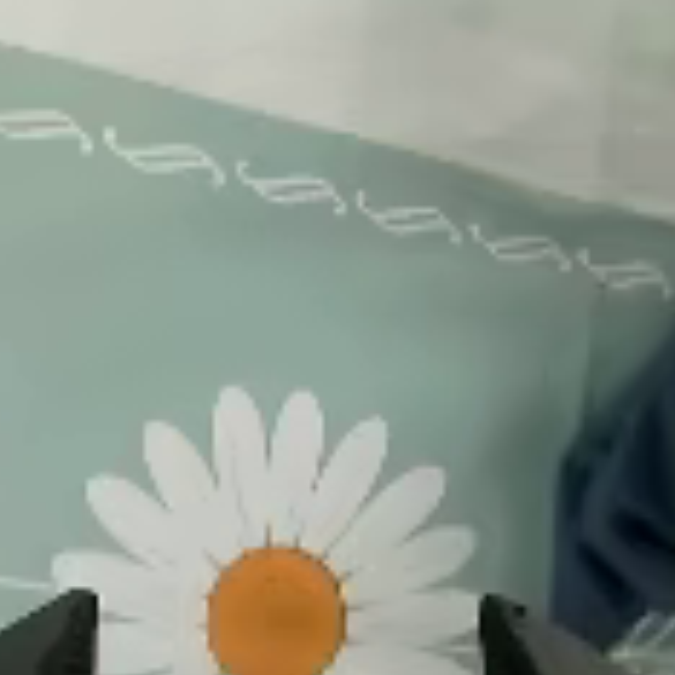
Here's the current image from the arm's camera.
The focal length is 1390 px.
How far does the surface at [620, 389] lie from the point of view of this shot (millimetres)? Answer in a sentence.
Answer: Looking through the camera, the surface at [620, 389] is about 399 millimetres away.
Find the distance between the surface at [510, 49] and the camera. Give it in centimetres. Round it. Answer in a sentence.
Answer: The surface at [510, 49] appears at a camera distance of 40 centimetres.
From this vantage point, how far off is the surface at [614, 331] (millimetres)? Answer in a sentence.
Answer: The surface at [614, 331] lies at roughly 401 millimetres from the camera.
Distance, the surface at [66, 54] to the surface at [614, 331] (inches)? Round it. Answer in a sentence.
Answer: Going straight from the surface at [66, 54] to the surface at [614, 331] covers 7 inches.
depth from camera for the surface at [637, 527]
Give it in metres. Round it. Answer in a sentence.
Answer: The surface at [637, 527] is at a depth of 0.39 metres.
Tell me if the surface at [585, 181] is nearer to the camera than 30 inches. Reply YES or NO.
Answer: YES
